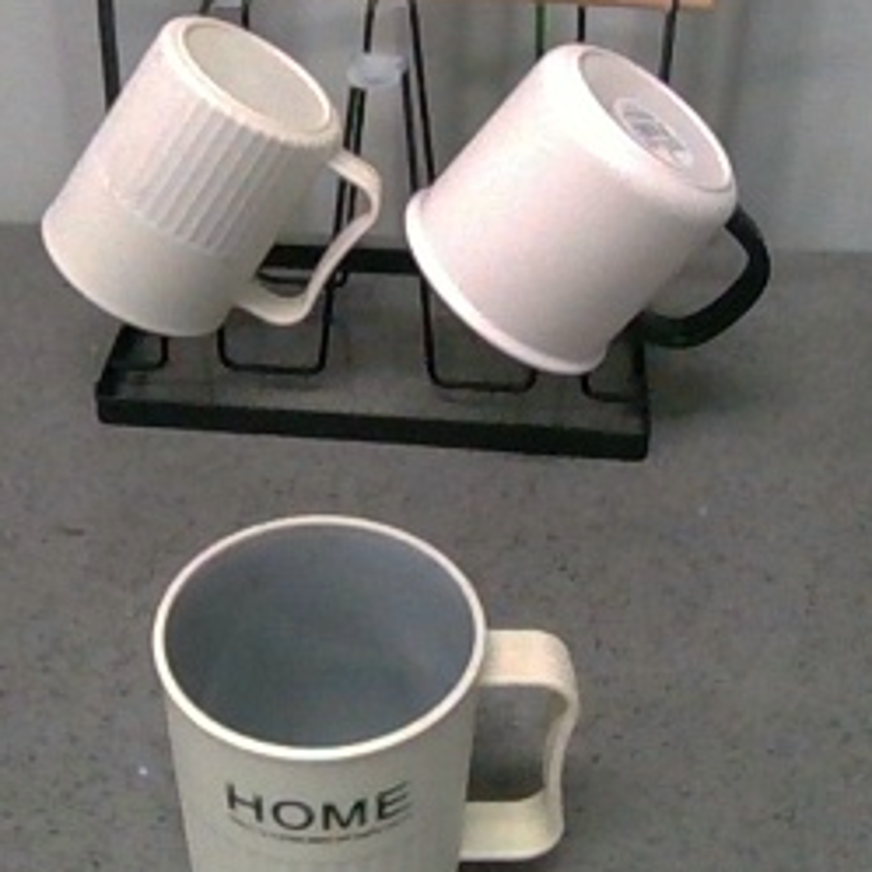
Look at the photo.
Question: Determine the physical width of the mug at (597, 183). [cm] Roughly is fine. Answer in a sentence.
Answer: Side to side, the width of the mug at (597, 183) is about 11 centimetres.

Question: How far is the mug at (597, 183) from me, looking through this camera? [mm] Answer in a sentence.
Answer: The estimated depth of the mug at (597, 183) from the camera is 467 millimetres.

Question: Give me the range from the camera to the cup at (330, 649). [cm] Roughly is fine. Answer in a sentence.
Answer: Looking through the camera, the cup at (330, 649) is about 41 centimetres away.

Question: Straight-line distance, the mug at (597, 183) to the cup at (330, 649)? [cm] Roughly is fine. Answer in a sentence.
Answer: The cup at (330, 649) lies at a distance from the mug at (597, 183) of about 18 centimetres.

